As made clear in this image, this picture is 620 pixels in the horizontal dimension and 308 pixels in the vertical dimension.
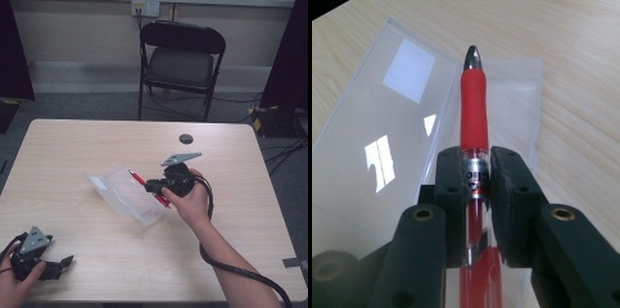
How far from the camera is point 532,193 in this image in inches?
2.94

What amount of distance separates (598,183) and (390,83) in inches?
6.38

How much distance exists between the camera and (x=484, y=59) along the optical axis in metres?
0.28

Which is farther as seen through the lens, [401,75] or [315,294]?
[401,75]

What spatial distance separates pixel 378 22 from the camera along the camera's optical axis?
1.187 ft

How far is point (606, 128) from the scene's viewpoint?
0.21 metres

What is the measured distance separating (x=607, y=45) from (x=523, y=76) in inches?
3.29

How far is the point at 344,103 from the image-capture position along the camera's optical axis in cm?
18.0

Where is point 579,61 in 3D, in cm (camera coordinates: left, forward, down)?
(-10.2, 25.7, -8.4)

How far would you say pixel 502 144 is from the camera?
0.22 meters

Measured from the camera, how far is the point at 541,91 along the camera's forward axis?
24.3 cm

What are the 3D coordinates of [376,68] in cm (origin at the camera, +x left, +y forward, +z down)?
(6.7, 20.5, -6.4)

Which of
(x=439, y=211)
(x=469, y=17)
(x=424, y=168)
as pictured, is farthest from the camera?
(x=469, y=17)

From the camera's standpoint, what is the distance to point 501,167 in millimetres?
90

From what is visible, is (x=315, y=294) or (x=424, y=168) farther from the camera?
(x=424, y=168)

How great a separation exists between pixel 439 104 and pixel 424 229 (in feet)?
0.59

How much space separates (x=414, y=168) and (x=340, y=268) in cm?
14.8

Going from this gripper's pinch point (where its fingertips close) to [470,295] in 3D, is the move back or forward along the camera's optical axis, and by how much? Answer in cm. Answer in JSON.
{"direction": "back", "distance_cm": 3.1}

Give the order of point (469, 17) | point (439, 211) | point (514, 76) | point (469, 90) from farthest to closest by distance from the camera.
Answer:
point (469, 17), point (514, 76), point (469, 90), point (439, 211)

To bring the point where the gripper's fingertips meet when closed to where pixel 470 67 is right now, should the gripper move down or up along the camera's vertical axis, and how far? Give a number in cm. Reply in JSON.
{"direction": "up", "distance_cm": 4.7}

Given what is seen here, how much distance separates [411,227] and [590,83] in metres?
0.22

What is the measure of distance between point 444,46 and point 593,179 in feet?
0.68

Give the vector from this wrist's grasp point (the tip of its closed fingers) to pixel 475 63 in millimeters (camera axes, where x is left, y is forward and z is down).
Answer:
(-2, 19, -49)

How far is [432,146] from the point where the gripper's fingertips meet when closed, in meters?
0.11

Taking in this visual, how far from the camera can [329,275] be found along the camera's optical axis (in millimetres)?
54

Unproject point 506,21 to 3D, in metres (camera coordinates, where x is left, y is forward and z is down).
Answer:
(-0.045, 0.312, -0.148)
